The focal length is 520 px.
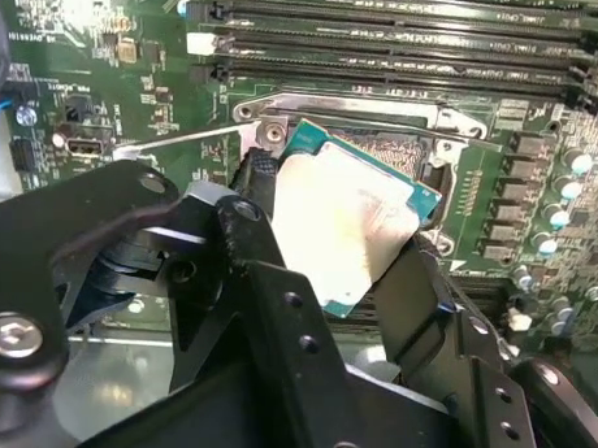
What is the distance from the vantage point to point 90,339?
25.9 cm

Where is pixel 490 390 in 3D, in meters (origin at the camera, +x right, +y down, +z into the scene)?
(0.034, 0.030, 0.090)

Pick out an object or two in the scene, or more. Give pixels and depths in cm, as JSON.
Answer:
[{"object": "cpu", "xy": [342, 205], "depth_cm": 14.1}]

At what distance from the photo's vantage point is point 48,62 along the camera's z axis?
19.9 cm

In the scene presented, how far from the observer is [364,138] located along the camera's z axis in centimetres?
21.1

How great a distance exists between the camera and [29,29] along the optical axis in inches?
7.57

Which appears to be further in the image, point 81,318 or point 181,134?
point 181,134

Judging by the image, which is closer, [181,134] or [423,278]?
[423,278]

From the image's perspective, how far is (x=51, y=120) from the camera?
0.688 ft

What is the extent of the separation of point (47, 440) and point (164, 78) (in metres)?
0.17

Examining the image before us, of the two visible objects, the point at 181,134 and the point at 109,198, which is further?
the point at 181,134

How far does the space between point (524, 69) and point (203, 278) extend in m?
0.16

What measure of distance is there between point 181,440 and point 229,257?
39mm

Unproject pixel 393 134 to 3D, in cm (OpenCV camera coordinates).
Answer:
(3.8, -3.6, 21.0)

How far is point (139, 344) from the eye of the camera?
25.9 cm

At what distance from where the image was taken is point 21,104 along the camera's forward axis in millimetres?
202

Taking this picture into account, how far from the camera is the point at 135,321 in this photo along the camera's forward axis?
0.26 metres

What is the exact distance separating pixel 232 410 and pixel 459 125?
0.563 feet
